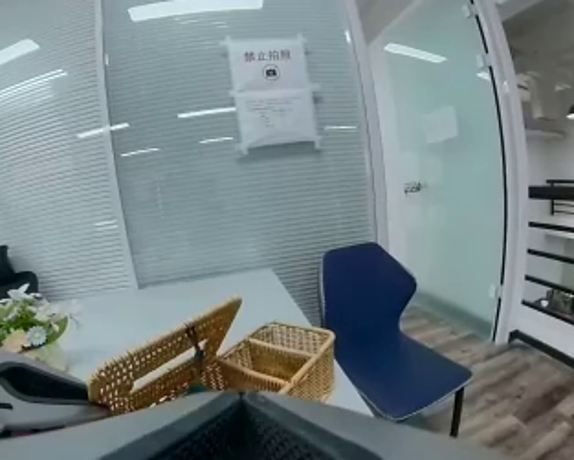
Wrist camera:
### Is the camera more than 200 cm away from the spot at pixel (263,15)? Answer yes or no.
no

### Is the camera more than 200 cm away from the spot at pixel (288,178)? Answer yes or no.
no

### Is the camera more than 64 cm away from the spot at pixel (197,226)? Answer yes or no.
yes

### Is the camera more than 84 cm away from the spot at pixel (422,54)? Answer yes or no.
yes

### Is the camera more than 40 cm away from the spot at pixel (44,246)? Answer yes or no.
yes

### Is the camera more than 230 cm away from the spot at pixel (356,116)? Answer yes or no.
no

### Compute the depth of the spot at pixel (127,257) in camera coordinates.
Depth: 99.7 cm.

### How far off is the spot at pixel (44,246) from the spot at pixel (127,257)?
Roughly 38.9 cm.

